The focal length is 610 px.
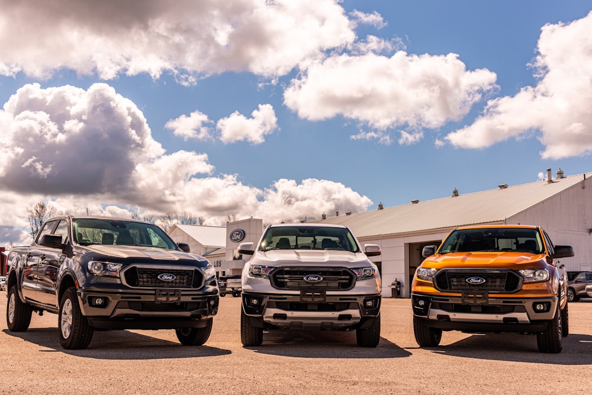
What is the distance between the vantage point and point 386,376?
21.7 feet

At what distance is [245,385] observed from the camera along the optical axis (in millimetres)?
5934

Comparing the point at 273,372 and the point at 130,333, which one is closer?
the point at 273,372

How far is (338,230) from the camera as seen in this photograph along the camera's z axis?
1095cm

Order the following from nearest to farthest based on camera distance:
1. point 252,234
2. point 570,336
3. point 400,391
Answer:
point 400,391, point 570,336, point 252,234

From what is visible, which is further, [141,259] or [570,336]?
[570,336]

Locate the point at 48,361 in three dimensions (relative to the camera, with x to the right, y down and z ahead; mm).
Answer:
(-2964, 1966, 7355)

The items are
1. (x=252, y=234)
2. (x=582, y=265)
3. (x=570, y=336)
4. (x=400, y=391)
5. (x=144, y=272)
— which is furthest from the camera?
(x=252, y=234)

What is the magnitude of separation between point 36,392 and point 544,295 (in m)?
6.77

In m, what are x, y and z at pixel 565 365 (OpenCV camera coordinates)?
(3.42, 2.13, 7.77)

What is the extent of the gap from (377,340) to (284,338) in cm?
217

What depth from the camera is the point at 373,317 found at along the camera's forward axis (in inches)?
359

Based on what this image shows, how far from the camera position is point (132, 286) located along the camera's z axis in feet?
27.3

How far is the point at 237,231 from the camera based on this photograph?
59469mm

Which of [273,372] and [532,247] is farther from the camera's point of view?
[532,247]

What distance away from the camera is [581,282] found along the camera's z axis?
3152 centimetres

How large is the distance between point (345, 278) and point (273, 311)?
1.16m

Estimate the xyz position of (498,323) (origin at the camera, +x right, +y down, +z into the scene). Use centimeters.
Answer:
(289, 179, 876)

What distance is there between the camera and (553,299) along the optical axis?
8.84m

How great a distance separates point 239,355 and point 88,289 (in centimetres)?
221

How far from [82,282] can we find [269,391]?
151 inches

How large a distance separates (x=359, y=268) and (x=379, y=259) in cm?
3572

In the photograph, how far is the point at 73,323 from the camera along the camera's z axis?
329 inches
